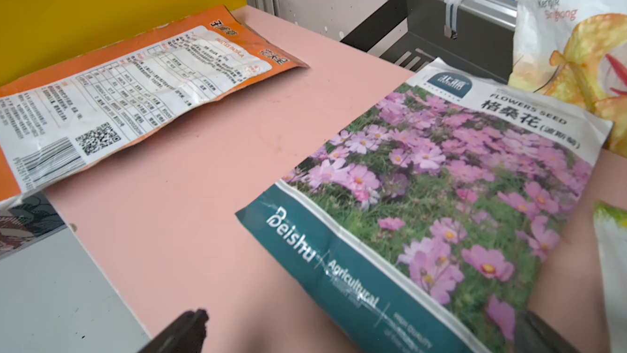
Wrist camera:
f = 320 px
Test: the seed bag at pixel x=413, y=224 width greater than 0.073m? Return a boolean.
true
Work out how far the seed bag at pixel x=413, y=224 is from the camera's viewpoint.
0.128m
